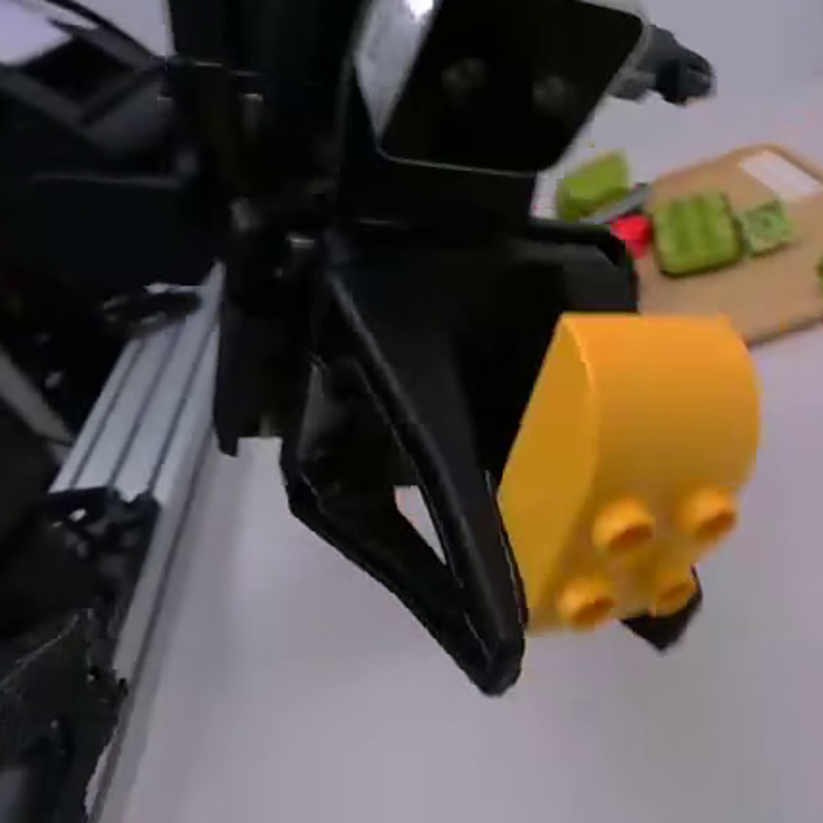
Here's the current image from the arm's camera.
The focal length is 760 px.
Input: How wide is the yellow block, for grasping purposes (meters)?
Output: approximately 0.038 metres
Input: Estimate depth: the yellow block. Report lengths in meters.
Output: approximately 0.103 metres
